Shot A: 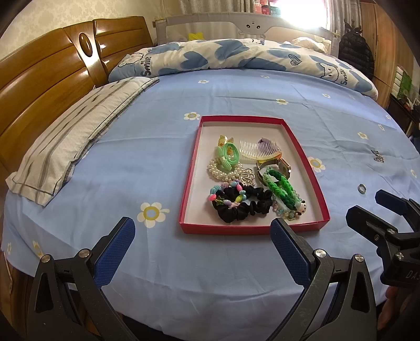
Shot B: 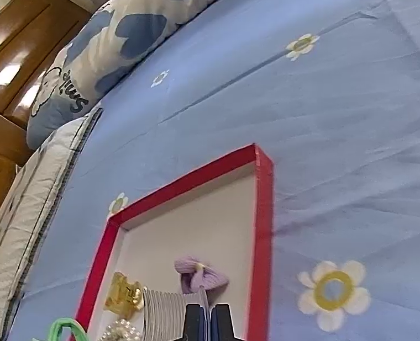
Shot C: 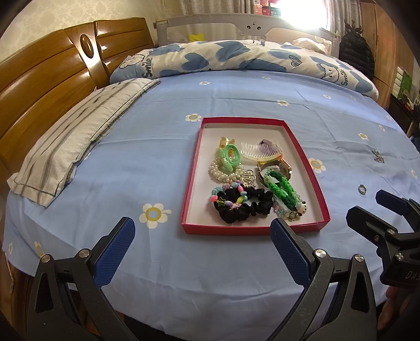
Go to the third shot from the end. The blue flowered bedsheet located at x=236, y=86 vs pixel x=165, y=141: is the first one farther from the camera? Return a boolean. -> True
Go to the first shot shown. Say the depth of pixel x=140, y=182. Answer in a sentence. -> I'd say 11.1 inches.
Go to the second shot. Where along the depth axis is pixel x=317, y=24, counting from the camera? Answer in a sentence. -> The camera is 15.3 inches from pixel x=317, y=24.
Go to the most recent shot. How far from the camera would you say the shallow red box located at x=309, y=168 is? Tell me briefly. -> Looks like 9.7 inches.
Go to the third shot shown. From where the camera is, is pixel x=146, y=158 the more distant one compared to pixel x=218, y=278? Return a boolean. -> True
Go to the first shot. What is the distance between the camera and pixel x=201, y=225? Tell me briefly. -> Depth: 7.5 inches.
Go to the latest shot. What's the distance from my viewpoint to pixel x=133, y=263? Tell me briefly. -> 7.2 inches or so.
